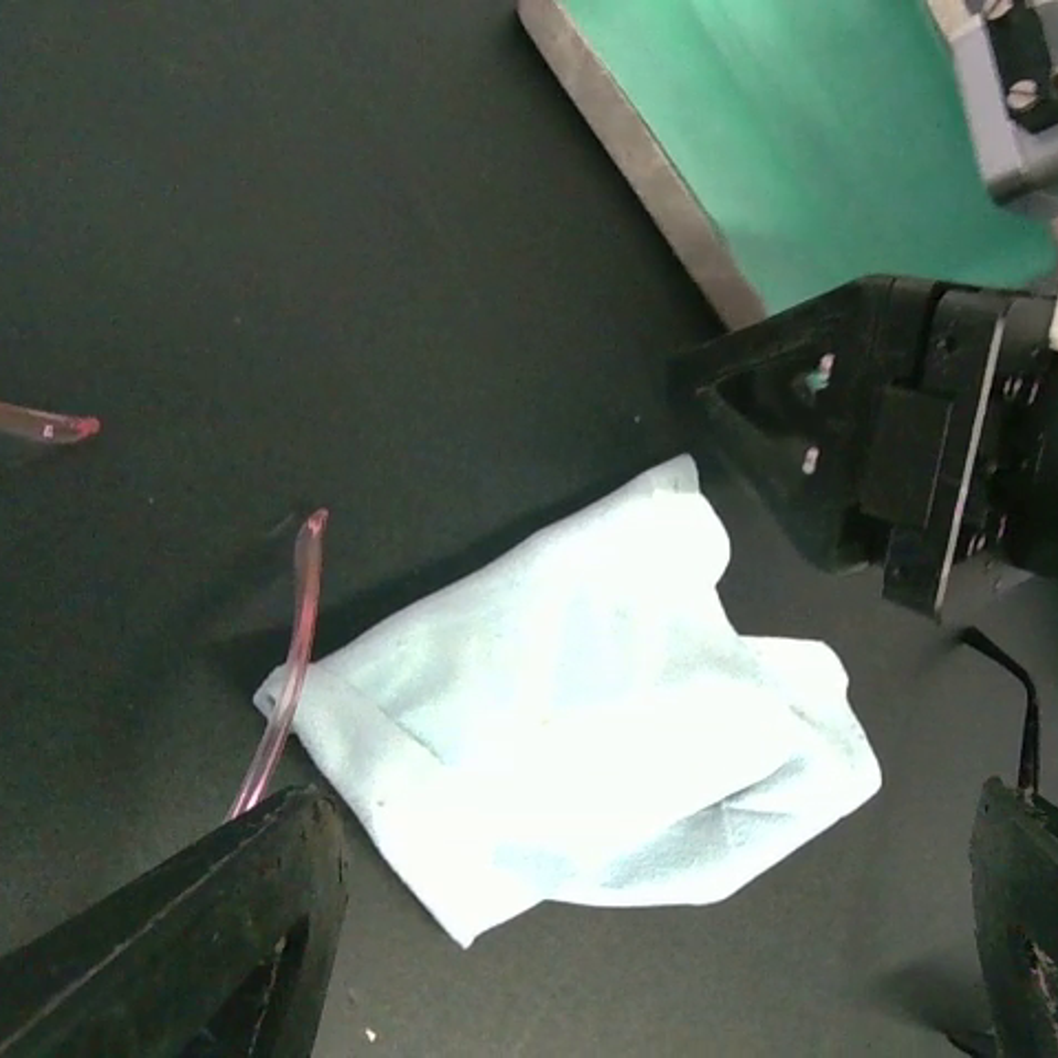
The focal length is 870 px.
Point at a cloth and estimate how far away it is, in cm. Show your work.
Pixel: (563, 728)
Edge pixels: (488, 568), (693, 902)
Size in pixels = sqrt((693 - 488)^2 + (902 - 568)^2) = 392 px
Actual size ≈ 9.6 cm
Depth = focal length * actual size / size in pixels = 870 * 9.6 / 392 = 21.3 cm
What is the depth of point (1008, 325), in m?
0.16
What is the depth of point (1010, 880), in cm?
8.4
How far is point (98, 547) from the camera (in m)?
0.16
